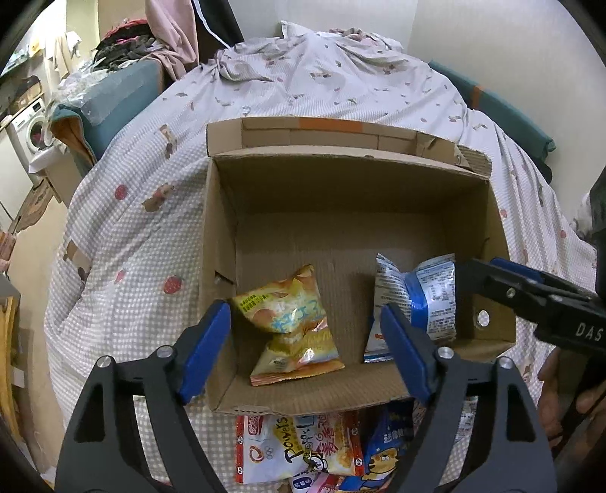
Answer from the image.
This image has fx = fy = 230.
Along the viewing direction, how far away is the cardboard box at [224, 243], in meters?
The cardboard box at [224, 243] sits about 0.189 m away.
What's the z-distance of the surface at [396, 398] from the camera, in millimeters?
Approximately 126 mm.
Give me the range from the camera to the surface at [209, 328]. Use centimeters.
Estimated at 8.7 cm.
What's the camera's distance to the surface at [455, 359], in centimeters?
6.4 cm, roughly.
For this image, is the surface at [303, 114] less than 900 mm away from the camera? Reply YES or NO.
YES
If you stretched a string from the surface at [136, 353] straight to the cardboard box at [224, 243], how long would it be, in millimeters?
I'd say 166 mm.
